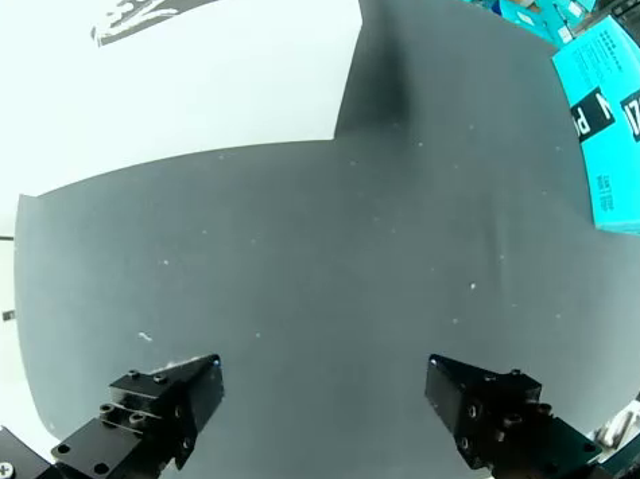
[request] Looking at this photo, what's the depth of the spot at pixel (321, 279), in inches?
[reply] ~9.0 in
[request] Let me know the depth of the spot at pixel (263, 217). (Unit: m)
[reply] ~0.228 m
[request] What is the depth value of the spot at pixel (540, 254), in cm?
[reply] ~25.0 cm
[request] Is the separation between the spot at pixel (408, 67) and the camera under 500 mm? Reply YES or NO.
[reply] YES
